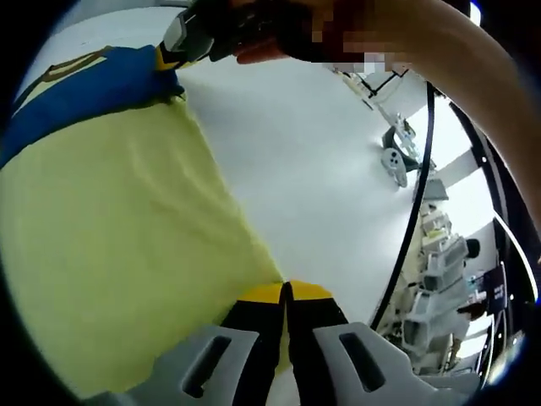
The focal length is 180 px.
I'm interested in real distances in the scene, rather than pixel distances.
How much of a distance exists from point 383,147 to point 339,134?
30.9 cm

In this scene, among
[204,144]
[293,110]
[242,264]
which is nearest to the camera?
[242,264]

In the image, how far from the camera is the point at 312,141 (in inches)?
9.02

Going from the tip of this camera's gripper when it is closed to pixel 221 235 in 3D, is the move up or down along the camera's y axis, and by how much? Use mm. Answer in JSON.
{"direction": "up", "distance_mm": 30}

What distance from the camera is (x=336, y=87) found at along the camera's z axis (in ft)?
1.860

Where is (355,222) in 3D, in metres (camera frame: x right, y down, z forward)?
(0.100, 0.023, 0.206)

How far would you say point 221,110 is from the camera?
16.0 centimetres

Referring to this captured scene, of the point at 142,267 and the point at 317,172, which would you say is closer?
the point at 142,267

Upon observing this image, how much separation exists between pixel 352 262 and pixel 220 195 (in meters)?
0.147

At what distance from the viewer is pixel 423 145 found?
3402mm

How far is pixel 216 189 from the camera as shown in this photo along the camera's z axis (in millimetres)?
121

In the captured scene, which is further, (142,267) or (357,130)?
(357,130)

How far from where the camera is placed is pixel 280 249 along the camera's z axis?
0.431 feet

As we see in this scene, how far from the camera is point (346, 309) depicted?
140 millimetres

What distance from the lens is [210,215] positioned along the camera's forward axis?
11.0 cm

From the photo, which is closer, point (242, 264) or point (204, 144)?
point (242, 264)

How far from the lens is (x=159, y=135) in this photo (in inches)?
4.35

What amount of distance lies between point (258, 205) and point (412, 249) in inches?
140.36

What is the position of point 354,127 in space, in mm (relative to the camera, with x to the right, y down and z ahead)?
(204, -194, 397)

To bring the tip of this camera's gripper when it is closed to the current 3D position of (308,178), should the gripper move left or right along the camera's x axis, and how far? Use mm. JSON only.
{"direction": "right", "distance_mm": 38}

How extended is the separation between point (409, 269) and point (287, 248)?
10.335 feet

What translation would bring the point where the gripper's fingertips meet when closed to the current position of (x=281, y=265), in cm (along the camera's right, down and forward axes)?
(0.8, -0.5, 0.2)

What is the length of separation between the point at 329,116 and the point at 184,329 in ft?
1.262

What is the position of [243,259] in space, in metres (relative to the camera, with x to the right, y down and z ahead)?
(-0.020, 0.036, 0.110)

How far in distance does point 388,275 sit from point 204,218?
251 mm

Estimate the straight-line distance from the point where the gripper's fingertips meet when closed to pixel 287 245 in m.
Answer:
0.025

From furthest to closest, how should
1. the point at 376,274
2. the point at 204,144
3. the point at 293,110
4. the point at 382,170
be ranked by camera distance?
the point at 382,170 → the point at 293,110 → the point at 376,274 → the point at 204,144
